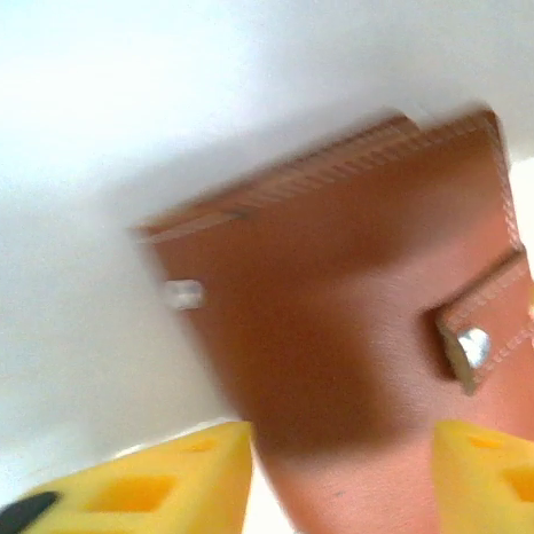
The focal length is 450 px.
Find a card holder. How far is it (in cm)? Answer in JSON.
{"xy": [358, 331], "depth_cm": 11.1}
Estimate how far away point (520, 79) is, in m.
0.126
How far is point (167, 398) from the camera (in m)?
0.110
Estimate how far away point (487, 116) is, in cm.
11.1
